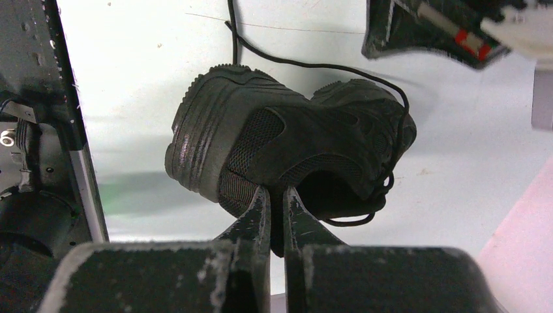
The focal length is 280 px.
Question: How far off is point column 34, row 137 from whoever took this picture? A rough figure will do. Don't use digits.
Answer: twenty-five centimetres

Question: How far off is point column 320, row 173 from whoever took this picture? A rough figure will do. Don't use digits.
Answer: eighteen centimetres

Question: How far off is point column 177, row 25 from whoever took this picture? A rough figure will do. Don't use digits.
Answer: twenty-four centimetres

